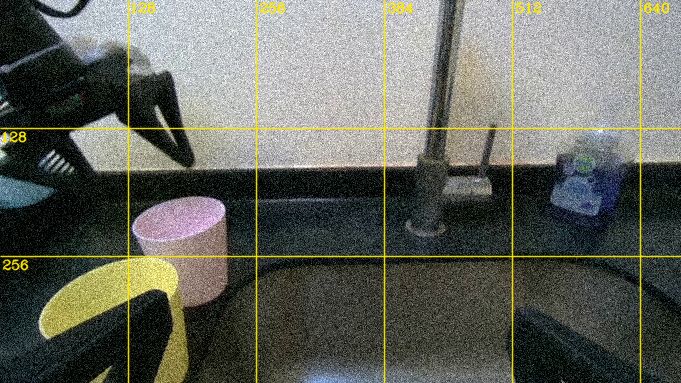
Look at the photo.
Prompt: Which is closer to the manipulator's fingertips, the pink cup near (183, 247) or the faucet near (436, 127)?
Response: The nearer one: the pink cup.

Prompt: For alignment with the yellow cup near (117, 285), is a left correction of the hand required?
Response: Yep.

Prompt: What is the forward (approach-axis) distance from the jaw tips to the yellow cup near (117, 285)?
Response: I'd say 4.7 in.

